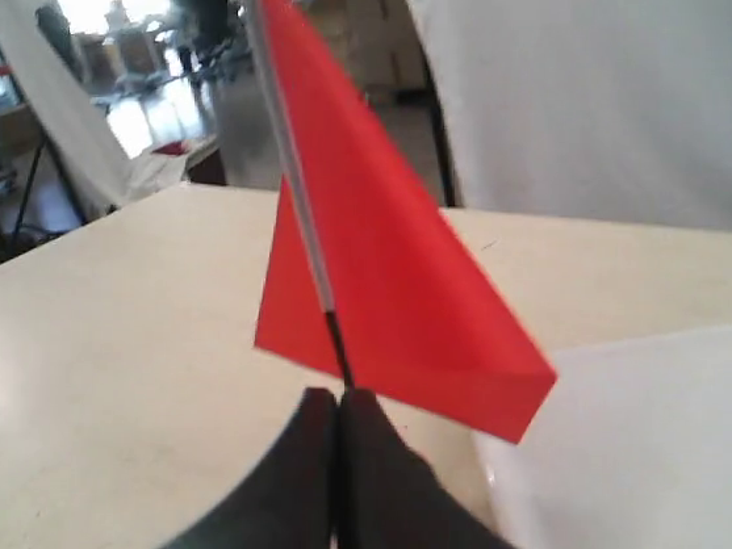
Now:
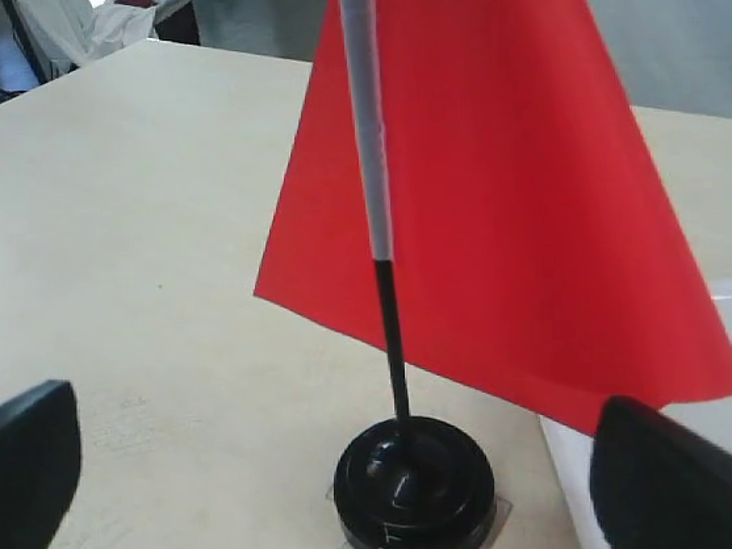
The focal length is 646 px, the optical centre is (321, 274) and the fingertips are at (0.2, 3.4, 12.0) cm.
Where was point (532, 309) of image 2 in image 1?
[417, 331]
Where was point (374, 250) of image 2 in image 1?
[323, 306]
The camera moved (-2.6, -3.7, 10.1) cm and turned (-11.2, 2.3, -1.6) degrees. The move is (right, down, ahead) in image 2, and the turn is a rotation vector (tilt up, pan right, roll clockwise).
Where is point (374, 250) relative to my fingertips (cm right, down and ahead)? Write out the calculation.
Match in image 1: (323, 306)
Lens distortion: small
Corrected for the turn = (323, 306) rotated by (11.2, -2.3, 1.6) degrees = (298, 179)
Disparity in x = 298 − 374 = -76 px
Pixels from centre = 298 − 321 = -23 px
Depth = (focal length × move right − pixels from centre × move ahead) ÷ disparity = (646 × (-2.6) − (-23) × 10.1) ÷ (-76) = (-1679.6 − (-232.3)) ÷ (-76) = -1447.3 ÷ (-76) = 19.0 cm
Right of the camera = (x − centre x) × depth ÷ focal length = (374 − 321) × 19.0 ÷ 646 = 1.6 cm
Down from the camera = (y − centre y) × depth ÷ focal length = (250 − 274) × 19.0 ÷ 646 = -0.7 cm
Offset = (right, down, depth) − fingertips = (1.6, -0.7, 19.0) − (0.2, 3.4, 12.0) = (1.4, -4.1, 7.0) cm
Between the fingers? no
